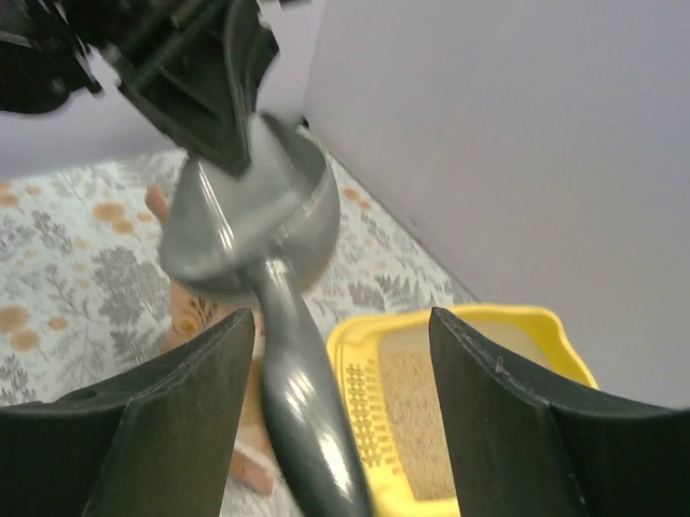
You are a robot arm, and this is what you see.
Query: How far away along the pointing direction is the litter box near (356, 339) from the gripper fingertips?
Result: ~19.3 centimetres.
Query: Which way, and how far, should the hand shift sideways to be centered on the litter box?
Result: Right: 1.4 centimetres.
